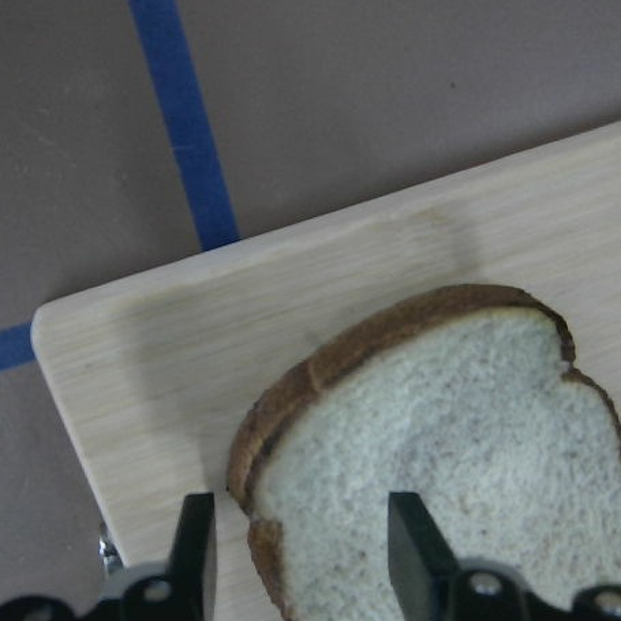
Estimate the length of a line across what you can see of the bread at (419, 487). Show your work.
Real size ~ 10.0 cm
Edge pixels: (248, 543), (617, 423)
Size in the image = sqrt((617 - 248)**2 + (543 - 423)**2) = 388 px
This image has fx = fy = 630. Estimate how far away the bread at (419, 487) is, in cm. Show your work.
Depth = focal length * real size / size in the image = 630 * 10.0 / 388 = 16.2 cm
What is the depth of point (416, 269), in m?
0.156
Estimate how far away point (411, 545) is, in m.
0.136
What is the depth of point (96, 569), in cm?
17.9
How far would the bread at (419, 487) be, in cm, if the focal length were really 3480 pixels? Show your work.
Depth = focal length * real size / size in the image = 3480 * 10.0 / 388 = 89.7 cm
